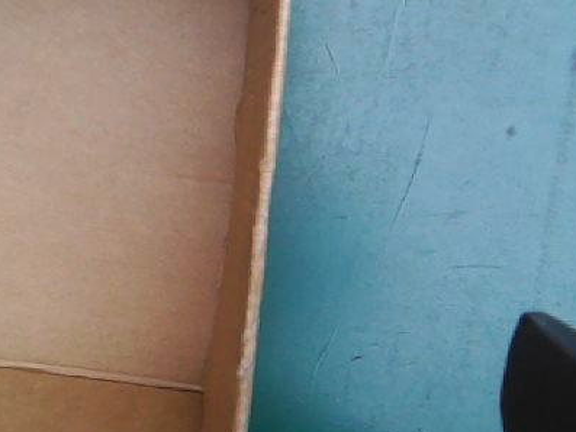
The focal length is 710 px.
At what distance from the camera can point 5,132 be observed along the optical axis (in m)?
0.284

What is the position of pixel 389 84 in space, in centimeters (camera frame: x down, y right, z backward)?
(-5.3, 4.1, -29.0)

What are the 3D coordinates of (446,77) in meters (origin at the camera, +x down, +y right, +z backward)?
(-0.055, 0.063, -0.291)

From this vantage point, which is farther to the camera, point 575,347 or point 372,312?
point 372,312

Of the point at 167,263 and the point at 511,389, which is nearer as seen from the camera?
the point at 511,389

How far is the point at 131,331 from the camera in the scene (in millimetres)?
287

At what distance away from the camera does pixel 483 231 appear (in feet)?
0.960

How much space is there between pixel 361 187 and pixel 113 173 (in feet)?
0.329

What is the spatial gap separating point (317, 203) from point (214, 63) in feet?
0.232

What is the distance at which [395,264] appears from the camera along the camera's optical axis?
0.956 ft

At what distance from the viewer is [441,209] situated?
0.292 meters

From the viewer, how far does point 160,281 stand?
0.287 metres

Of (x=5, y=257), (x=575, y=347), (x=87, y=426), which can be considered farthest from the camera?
(x=5, y=257)

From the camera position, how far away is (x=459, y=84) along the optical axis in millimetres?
291

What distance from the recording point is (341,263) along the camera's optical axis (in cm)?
29.1

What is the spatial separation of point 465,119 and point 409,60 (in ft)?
0.105

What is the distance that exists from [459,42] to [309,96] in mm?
63

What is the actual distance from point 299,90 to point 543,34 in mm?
98

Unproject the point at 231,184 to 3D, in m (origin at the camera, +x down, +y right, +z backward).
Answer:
(-0.013, -0.023, -0.288)

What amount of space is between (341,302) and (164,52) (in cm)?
12.4

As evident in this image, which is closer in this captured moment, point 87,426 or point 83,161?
point 87,426

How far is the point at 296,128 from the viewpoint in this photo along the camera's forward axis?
0.289m

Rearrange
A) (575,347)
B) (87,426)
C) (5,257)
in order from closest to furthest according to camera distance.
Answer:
(575,347) → (87,426) → (5,257)
